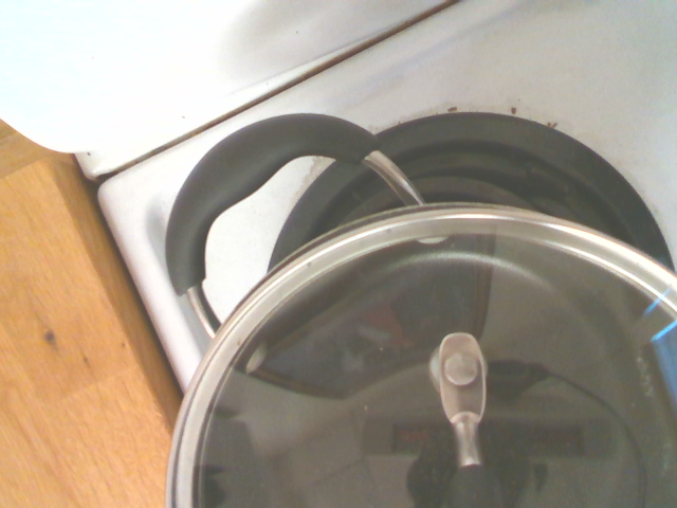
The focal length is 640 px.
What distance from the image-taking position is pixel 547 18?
0.966 ft

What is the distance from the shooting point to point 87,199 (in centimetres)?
31.3

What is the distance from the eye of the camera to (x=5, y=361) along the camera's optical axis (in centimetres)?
30.2

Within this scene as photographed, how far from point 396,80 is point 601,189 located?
10.4 centimetres

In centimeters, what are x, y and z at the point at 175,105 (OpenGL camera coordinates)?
(-7.3, 6.3, -28.5)

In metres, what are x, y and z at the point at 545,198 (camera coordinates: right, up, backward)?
(0.092, 0.022, -0.290)

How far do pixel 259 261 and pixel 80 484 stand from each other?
13.1cm

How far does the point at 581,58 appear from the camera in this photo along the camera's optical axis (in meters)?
0.293

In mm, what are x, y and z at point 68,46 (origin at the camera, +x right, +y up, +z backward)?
(-96, 72, -229)

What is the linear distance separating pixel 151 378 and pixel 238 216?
86 millimetres

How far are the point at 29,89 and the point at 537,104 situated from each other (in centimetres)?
21.3

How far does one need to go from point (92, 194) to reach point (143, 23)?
114 millimetres

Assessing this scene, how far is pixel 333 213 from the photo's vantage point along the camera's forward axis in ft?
0.962

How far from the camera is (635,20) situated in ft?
0.958

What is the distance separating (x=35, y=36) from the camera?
8.72 inches

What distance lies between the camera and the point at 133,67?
0.822ft

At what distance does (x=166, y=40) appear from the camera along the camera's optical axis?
0.242m
